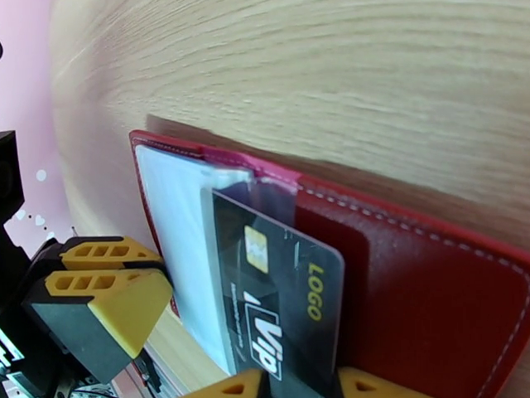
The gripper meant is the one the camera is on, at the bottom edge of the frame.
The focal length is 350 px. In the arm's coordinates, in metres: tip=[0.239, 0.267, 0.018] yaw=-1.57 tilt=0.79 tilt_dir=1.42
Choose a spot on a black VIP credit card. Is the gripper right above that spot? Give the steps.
Black VIP credit card: pixel (282, 278)
Spot straight below the gripper: (307, 381)
Gap right in the picture ~ -0.008 m
Gap up in the picture ~ 0.032 m
Picture right, in the arm's axes = (cos(yaw), sin(yaw)) = (cos(-1.57), sin(-1.57)) = (0.001, -1.000)
Picture up, in the arm's axes = (-sin(yaw), cos(yaw)) = (1.000, 0.001)
Move = gap right * picture right + gap up * picture up = -0.008 * (0.001, -1.000) + 0.032 * (1.000, 0.001) = (0.032, 0.008) m
Target = tip + move = (0.239, 0.267) + (0.032, 0.008) = (0.271, 0.275) m
Distance to move = sqrt(0.032**2 + 0.008**2) = 0.033 m
Lined up (within 0.02 m)? 0.033 >= 0.02, so no
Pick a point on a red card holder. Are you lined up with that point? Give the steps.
Red card holder: pixel (444, 306)
Spot straight below the gripper: (307, 381)
Gap right in the picture ~ 0.030 m
Gap up in the picture ~ 0.039 m
Picture right, in the arm's axes = (cos(yaw), sin(yaw)) = (cos(-1.57), sin(-1.57)) = (0.001, -1.000)
Picture up, in the arm's axes = (-sin(yaw), cos(yaw)) = (1.000, 0.001)
Move = gap right * picture right + gap up * picture up = 0.030 * (0.001, -1.000) + 0.039 * (1.000, 0.001) = (0.039, -0.030) m
Target = tip + move = (0.239, 0.267) + (0.039, -0.030) = (0.278, 0.237) m
Distance to move = sqrt(0.039**2 + (-0.030)**2) = 0.049 m
Lined up (within 0.02 m)? 0.049 >= 0.02, so no
